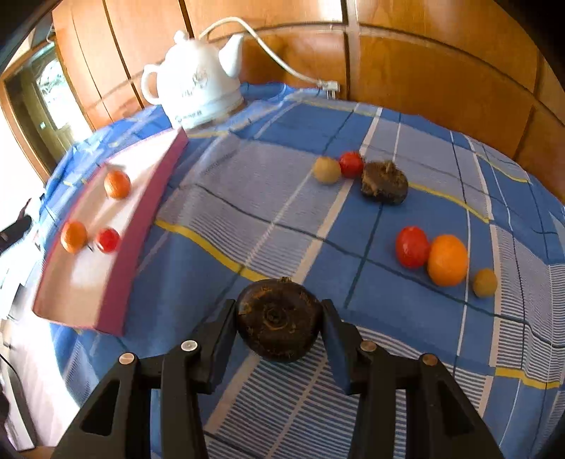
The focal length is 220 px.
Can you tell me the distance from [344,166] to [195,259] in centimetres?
15.5

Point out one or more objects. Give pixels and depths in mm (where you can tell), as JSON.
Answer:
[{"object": "blue checked cloth", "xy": [268, 197], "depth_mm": 194}, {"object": "pale yellow ball", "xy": [327, 170], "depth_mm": 185}, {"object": "lumpy brown fruit", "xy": [384, 184], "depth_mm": 166}, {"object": "glossy red tomato", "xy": [412, 246], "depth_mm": 132}, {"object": "white glazed ceramic kettle", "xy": [197, 91], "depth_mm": 263}, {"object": "small dull yellow fruit", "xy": [484, 282]}]

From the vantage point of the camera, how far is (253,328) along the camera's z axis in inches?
3.99

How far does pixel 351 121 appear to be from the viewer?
0.270 metres

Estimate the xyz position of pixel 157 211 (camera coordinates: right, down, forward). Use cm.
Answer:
(-13.1, -3.8, 20.9)

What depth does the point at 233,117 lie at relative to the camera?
32.1 cm

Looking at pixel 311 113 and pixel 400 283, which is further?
pixel 311 113

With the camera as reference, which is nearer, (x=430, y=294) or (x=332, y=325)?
(x=332, y=325)

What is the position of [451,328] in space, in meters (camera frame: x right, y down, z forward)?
(0.123, 0.058, 0.109)

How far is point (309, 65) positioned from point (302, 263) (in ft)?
1.343

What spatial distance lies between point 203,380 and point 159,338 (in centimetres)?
8.9

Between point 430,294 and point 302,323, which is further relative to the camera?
point 430,294

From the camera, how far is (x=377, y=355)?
6.9 cm

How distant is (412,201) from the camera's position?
0.175m

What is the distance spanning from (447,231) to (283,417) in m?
0.195

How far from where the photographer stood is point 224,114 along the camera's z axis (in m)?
0.317

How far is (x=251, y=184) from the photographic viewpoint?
20.6cm

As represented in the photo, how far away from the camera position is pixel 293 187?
199 mm
